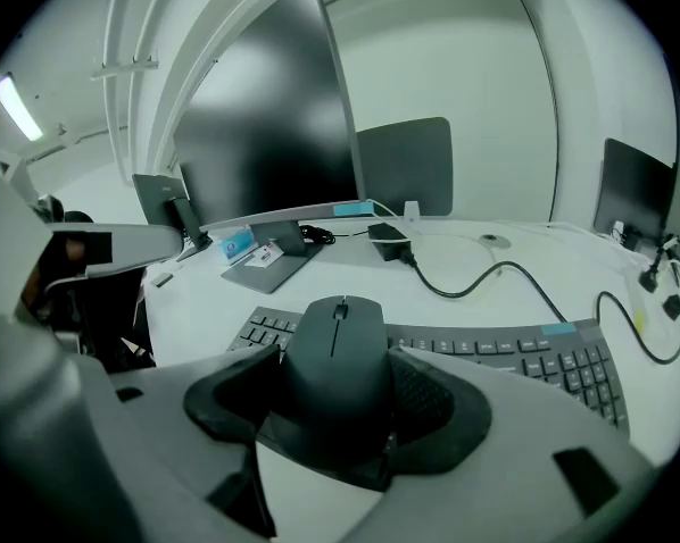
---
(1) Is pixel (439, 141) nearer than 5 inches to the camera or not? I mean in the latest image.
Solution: No
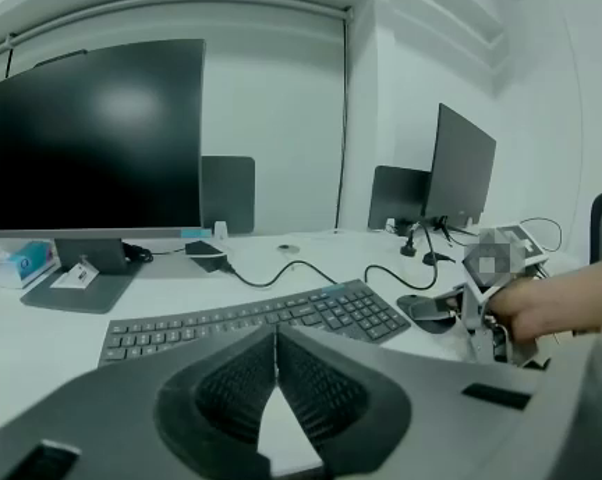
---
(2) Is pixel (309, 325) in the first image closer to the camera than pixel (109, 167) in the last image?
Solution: Yes
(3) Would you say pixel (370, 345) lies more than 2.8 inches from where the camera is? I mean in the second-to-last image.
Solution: Yes
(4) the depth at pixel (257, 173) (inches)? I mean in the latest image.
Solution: 33.0 inches
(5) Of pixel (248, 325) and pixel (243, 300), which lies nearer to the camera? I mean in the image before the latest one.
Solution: Pixel (248, 325)
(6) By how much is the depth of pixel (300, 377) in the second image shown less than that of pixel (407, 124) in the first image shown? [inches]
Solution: 8.1 inches
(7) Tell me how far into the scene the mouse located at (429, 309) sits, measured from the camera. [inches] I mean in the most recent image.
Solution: 11.9 inches
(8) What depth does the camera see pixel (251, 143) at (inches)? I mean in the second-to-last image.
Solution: 7.6 inches
